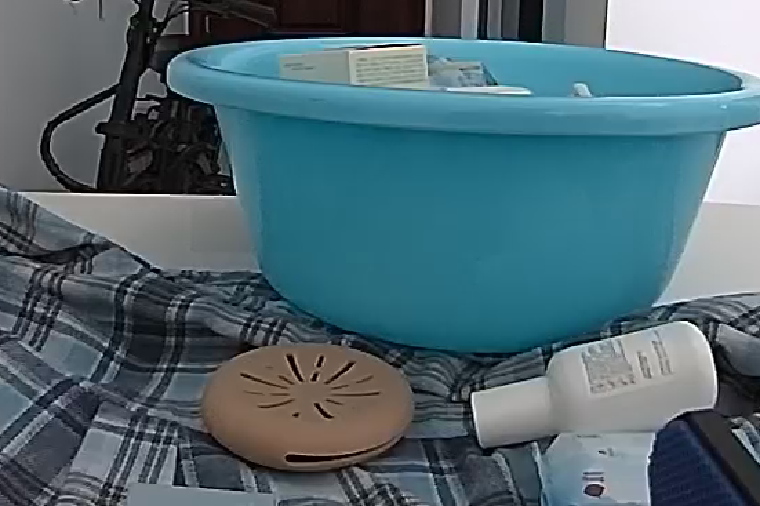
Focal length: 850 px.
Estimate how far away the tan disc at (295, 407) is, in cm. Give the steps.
Actual size ≈ 8.0 cm
Endpoints: (199, 407), (414, 407)
Apparent size = 414 − 199 = 215 px
Distance from the camera = focal length × actual size ÷ apparent size = 850 × 8.0 ÷ 215 = 31.6 cm
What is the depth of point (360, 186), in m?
0.33
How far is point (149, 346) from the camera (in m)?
0.37
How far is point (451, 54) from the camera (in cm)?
55.9
